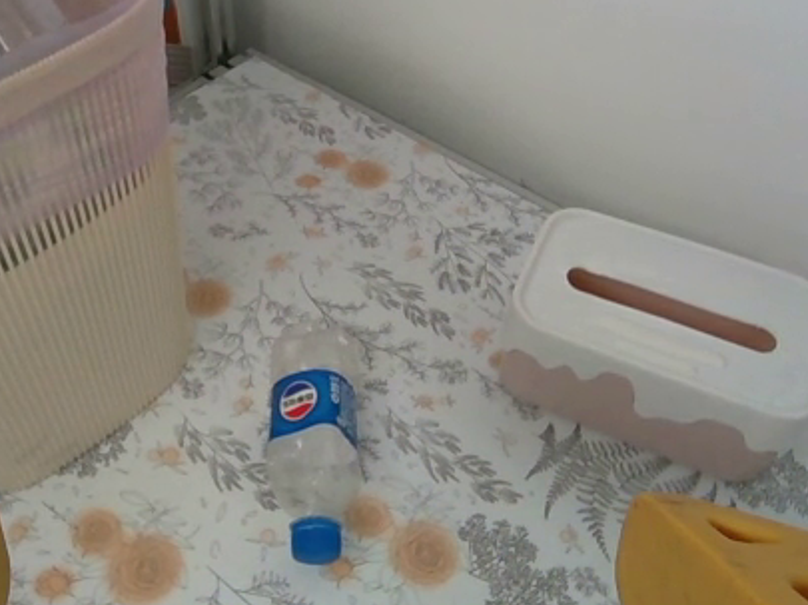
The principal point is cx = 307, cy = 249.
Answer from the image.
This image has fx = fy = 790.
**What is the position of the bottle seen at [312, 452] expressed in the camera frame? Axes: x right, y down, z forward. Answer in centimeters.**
[0.3, 12.3, 47.9]

